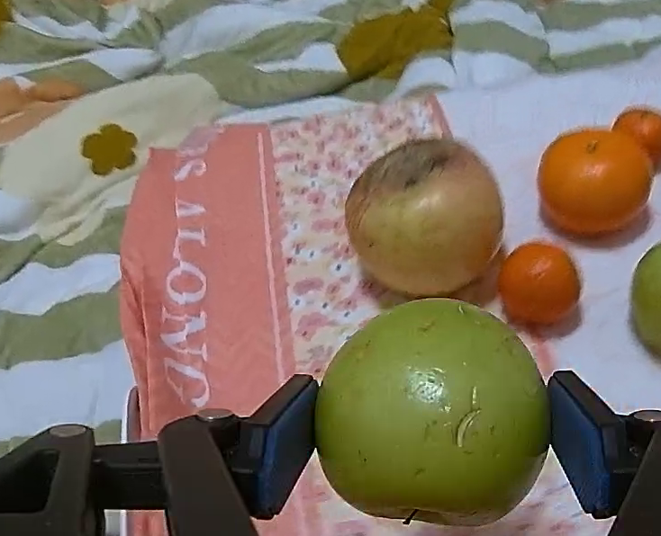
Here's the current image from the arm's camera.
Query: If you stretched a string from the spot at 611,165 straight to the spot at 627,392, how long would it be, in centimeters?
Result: 11.0
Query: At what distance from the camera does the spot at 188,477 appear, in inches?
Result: 3.6
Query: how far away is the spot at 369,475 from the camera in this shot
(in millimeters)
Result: 132
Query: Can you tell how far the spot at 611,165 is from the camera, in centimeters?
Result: 29.8
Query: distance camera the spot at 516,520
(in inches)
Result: 9.1
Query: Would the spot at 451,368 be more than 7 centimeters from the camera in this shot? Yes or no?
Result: yes
